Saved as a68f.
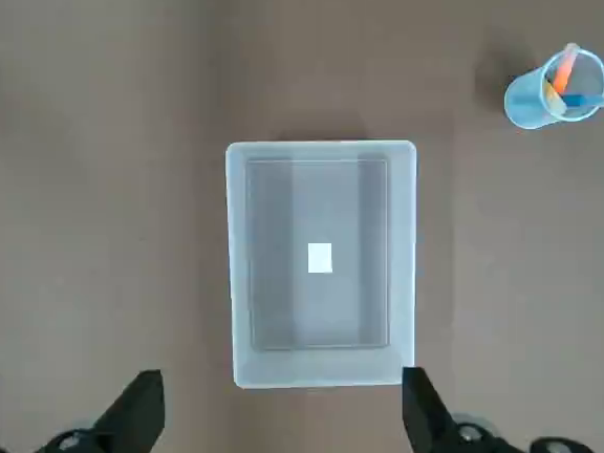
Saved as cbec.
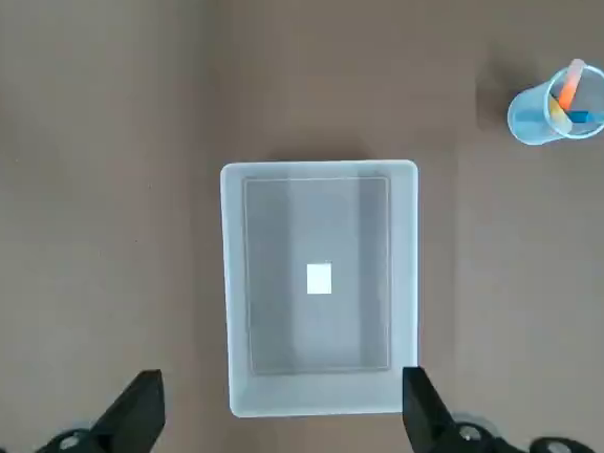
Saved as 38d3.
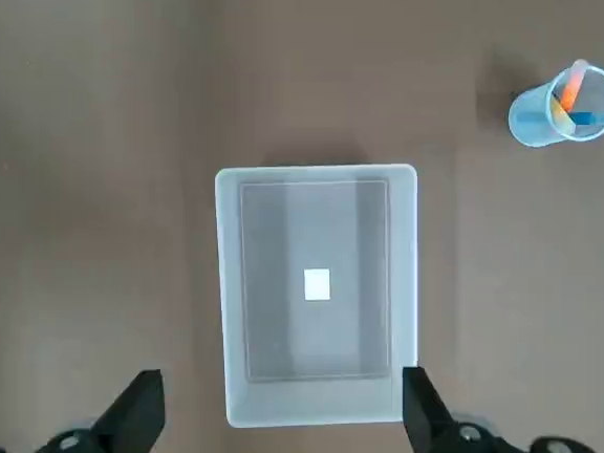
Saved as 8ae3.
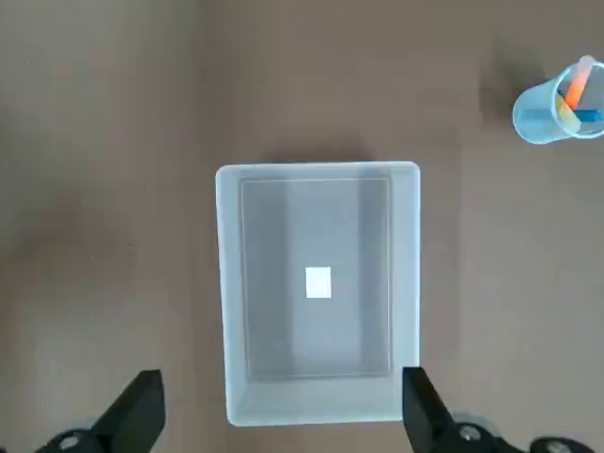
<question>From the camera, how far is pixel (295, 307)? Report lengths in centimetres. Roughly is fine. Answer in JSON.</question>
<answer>{"result_cm": 59}</answer>
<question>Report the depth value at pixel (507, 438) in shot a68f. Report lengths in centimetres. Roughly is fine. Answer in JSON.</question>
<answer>{"result_cm": 65}</answer>
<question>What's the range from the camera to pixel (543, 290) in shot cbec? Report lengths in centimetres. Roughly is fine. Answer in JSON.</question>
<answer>{"result_cm": 60}</answer>
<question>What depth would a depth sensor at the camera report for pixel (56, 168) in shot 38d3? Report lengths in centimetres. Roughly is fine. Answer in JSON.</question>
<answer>{"result_cm": 57}</answer>
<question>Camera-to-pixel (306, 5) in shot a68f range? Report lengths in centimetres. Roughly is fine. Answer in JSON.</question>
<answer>{"result_cm": 59}</answer>
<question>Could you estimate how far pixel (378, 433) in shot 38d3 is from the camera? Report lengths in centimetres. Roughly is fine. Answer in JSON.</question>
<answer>{"result_cm": 61}</answer>
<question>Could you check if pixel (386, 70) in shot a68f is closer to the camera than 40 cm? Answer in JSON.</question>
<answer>{"result": false}</answer>
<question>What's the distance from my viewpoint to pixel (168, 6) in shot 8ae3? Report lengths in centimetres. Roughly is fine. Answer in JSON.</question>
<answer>{"result_cm": 55}</answer>
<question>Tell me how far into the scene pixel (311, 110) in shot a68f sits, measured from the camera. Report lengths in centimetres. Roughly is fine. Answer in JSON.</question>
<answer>{"result_cm": 60}</answer>
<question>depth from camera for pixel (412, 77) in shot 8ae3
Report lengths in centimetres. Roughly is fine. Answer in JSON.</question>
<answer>{"result_cm": 56}</answer>
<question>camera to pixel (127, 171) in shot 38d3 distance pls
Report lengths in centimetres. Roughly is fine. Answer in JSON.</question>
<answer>{"result_cm": 57}</answer>
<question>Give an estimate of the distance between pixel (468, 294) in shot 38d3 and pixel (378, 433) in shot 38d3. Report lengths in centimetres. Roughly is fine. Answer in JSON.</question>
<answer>{"result_cm": 25}</answer>
